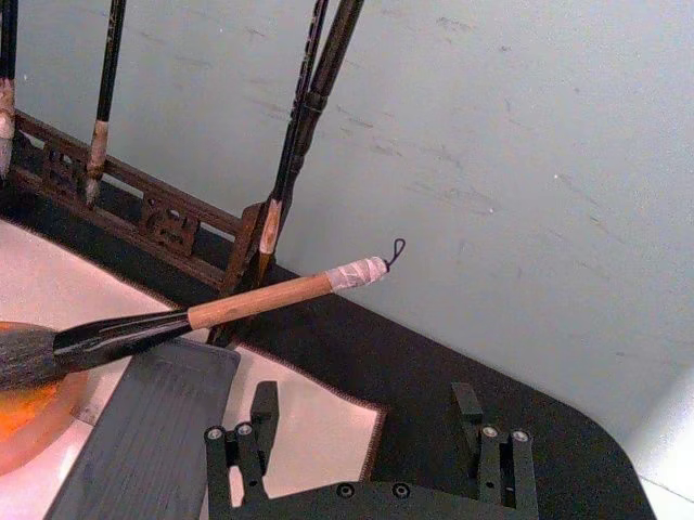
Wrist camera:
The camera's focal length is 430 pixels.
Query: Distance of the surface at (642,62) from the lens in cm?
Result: Approx. 34.2cm.
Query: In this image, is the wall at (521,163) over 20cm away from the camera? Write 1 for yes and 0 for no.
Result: 1
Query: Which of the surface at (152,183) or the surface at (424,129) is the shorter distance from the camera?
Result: The surface at (152,183).
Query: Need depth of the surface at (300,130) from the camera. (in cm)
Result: Approx. 26.5cm.
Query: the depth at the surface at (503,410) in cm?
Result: Approx. 40.2cm.
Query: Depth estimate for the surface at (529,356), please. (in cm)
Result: Approx. 45.6cm.
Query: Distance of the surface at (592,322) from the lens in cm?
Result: Approx. 42.6cm.
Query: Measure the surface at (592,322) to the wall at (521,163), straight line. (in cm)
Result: Approx. 17.8cm.
